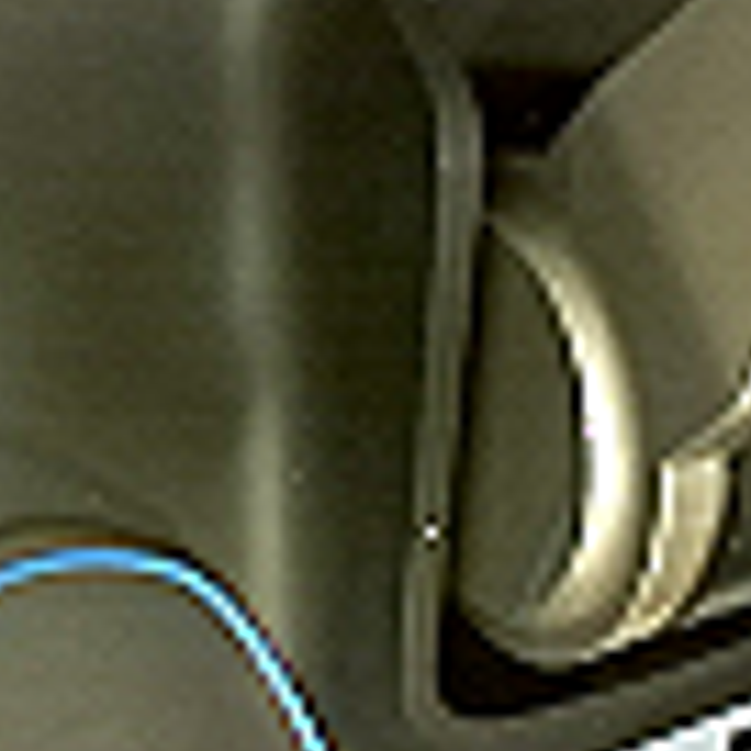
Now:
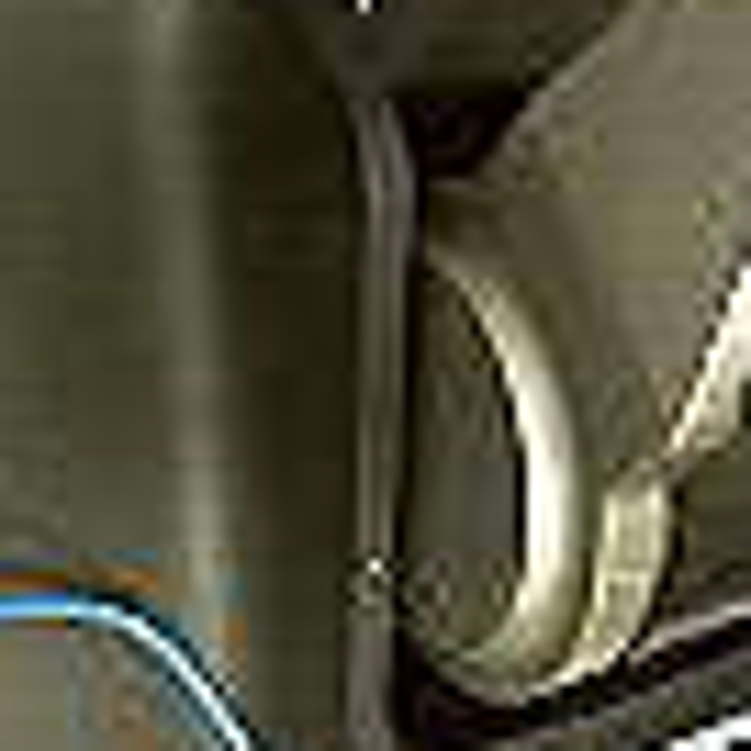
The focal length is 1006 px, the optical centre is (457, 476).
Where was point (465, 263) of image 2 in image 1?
[533, 237]
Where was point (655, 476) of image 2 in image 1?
[713, 442]
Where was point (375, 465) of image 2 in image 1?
[435, 432]
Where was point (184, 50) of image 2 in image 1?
[265, 24]
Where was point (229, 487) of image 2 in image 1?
[291, 451]
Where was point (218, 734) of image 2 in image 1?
[273, 697]
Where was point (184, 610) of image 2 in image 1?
[242, 567]
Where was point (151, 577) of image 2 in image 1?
[211, 533]
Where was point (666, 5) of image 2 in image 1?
out of view
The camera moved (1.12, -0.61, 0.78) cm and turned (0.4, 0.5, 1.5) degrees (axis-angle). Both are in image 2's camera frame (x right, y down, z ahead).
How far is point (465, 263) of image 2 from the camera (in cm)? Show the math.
In image 1: (533, 237)
Lens distortion: small
Corrected for the turn = (533, 237) rotated by (-0.4, -0.5, -1.5) degrees = (518, 243)
Shift in x = 518 - 465 = 53 px
Pixels from centre = 518 - 457 = 61 px
Depth = (focal length × move right - pixels from centre × move ahead) / shift = (1006 × 1.12 - 61 × 0.78) / 53 = (1126.72 - 47.58) / 53 = 1079.14 / 53 = 20.4 cm
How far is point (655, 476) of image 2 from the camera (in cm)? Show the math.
In image 1: (713, 442)
Lens distortion: small
Corrected for the turn = (713, 442) rotated by (-0.4, -0.5, -1.5) degrees = (703, 443)
Shift in x = 703 - 655 = 48 px
Pixels from centre = 703 - 457 = 246 px
Depth = (focal length × move right - pixels from centre × move ahead) / shift = (1006 × 1.12 - 246 × 0.78) / 48 = (1126.72 - 191.88) / 48 = 934.84 / 48 = 19.5 cm
